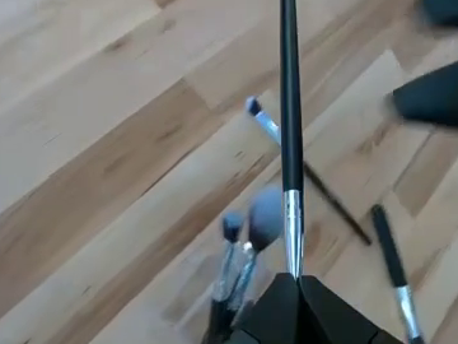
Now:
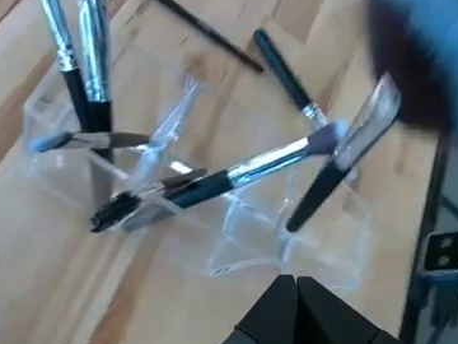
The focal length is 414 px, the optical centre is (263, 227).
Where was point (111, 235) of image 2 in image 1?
out of view
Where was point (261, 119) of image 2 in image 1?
[354, 289]
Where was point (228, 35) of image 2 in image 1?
[348, 202]
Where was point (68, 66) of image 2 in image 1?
[218, 292]
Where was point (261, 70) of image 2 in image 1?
[369, 242]
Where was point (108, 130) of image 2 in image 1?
[228, 324]
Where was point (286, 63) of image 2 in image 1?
[393, 236]
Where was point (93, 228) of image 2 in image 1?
out of view
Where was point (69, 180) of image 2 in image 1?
[176, 325]
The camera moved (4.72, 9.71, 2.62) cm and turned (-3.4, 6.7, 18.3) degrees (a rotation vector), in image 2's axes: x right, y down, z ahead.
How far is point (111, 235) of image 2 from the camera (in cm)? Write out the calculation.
In image 1: out of view, so can't triangulate
Depth ≈ 25.0 cm
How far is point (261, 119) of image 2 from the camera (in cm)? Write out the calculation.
In image 1: (354, 289)
Lens distortion: small
With the camera's turn undone = (354, 289) rotated by (3.4, -6.7, -18.3) degrees = (315, 240)
Shift in y = 240 − 119 = 121 px
Pixels from centre = 240 − 227 = 13 px
Depth = (focal length × move down − pixels from centre × move ahead) ÷ shift = (414 × 9.71 − 13 × 2.62) ÷ 121 = (4019.94 − 34.06) ÷ 121 = 3985.88 ÷ 121 = 32.9 cm
